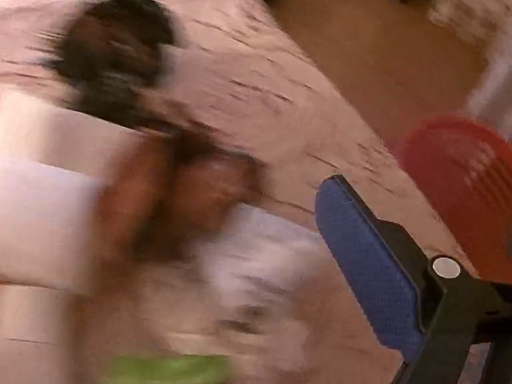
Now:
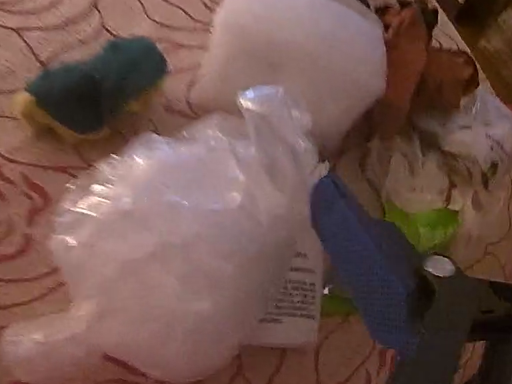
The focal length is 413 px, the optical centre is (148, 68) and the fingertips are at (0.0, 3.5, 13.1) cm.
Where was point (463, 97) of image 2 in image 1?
[226, 215]
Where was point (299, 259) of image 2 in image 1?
out of view
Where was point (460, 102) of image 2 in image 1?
[224, 222]
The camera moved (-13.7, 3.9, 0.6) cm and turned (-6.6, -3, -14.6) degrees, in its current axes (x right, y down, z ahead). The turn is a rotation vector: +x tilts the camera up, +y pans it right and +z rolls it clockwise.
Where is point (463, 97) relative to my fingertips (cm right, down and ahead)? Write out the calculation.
In image 1: (226, 215)
Lens distortion: too large to triangulate
Depth by eye ≈ 16.9 cm
Right of the camera ≈ 16.4 cm
Down from the camera ≈ 1.5 cm
From the fingertips = (right, down, depth) − fingertips = (16.4, 1.5, 16.9) − (0.0, 3.5, 13.1) = (16.4, -2.0, 3.8) cm
Would the fingertips close on that exact spot? no
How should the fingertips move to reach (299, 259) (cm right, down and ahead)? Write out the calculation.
In image 1: out of view, so can't triangulate
Depth by eye ≈ 14.4 cm
Right of the camera ≈ 6.0 cm
Down from the camera ≈ 7.6 cm
From the fingertips = (right, down, depth) − fingertips = (6.0, 7.6, 14.4) − (0.0, 3.5, 13.1) = (6.0, 4.1, 1.3) cm
Would the fingertips close on that exact spot? no
